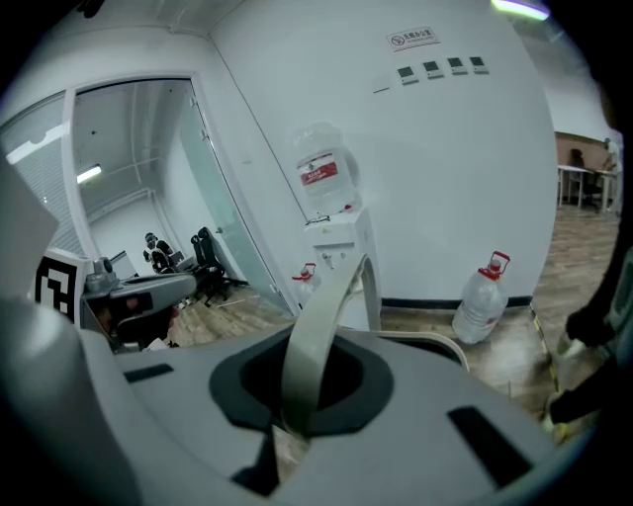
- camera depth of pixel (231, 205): 96.2cm
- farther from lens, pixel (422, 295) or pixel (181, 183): pixel (181, 183)
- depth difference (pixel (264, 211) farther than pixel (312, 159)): 48.2cm
